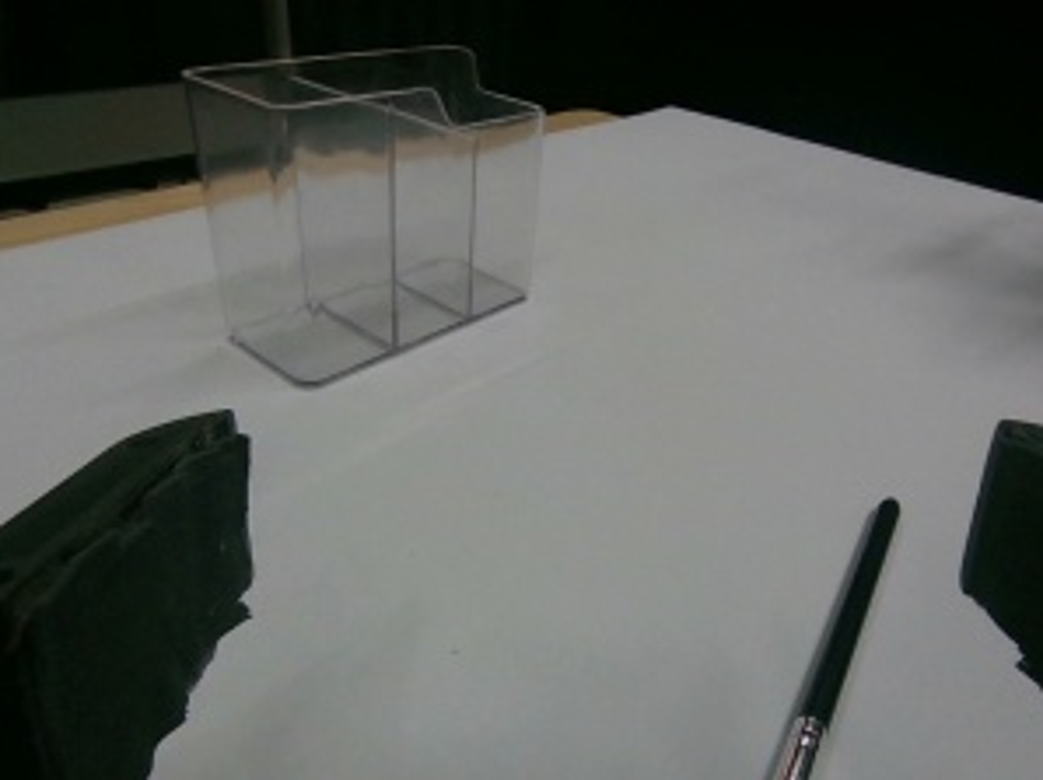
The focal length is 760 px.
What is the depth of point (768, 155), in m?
0.61
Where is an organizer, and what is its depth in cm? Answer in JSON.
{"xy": [369, 159], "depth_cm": 25.8}
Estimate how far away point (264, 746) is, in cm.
16.3
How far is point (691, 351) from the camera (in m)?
0.33
